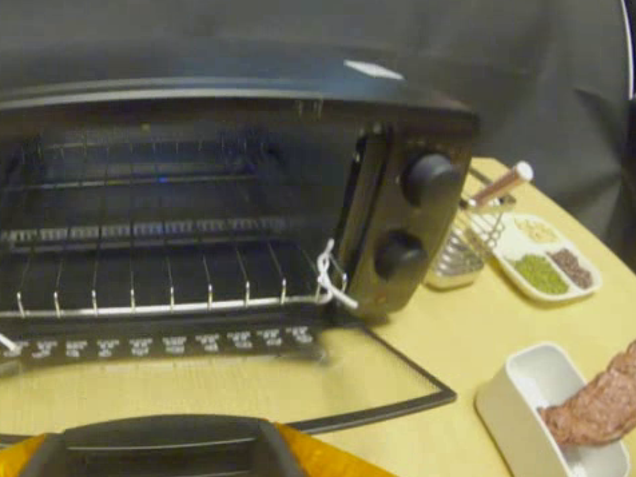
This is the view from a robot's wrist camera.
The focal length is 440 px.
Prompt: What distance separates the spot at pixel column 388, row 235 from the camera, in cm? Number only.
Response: 27.8

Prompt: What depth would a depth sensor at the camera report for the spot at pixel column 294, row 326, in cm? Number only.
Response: 32.5

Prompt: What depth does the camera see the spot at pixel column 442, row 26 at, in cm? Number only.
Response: 60.3

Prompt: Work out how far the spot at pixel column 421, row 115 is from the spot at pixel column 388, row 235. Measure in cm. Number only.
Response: 8.9

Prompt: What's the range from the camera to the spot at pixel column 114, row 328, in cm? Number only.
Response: 27.9

